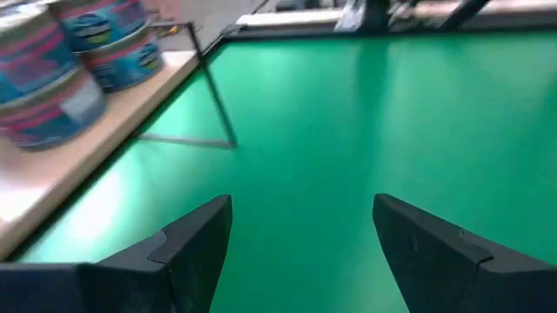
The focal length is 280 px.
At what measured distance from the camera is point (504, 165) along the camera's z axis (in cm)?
31.3

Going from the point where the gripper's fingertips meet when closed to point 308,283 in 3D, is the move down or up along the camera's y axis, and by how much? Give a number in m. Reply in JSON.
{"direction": "down", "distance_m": 0.096}

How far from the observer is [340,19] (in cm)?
65.5

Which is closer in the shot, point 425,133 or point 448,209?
point 448,209

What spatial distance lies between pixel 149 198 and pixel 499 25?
0.69 m

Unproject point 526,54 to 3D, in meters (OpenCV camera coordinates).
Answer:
(0.404, -0.172, 0.459)

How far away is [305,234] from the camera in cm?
29.7

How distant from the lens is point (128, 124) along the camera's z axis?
0.24 meters

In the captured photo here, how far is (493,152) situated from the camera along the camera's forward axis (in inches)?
12.92

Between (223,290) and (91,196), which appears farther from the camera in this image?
(91,196)

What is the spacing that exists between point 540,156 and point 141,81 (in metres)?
0.44

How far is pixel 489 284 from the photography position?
0.06 m

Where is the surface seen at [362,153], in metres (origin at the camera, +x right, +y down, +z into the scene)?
(0.106, -0.007, 0.365)

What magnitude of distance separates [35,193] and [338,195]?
271 mm

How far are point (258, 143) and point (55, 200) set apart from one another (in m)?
0.26

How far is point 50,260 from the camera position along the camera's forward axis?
1.082 feet

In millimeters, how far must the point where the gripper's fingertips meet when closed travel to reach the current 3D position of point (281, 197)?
229

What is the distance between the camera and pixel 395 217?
0.09 m

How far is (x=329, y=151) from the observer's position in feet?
1.24

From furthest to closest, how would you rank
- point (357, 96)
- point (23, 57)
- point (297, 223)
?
point (357, 96) → point (297, 223) → point (23, 57)

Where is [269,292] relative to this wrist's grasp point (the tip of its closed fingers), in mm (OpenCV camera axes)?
(-21, 105, 151)

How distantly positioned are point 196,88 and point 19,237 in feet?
1.46

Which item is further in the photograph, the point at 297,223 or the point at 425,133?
the point at 425,133

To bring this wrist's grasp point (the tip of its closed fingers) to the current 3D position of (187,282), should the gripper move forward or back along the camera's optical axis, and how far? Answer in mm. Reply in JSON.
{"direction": "back", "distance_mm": 42}

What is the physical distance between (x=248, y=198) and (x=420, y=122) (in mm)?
256

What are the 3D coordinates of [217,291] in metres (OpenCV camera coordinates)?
(-0.061, 0.127, 0.269)

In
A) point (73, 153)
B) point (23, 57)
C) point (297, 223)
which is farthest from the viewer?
point (297, 223)
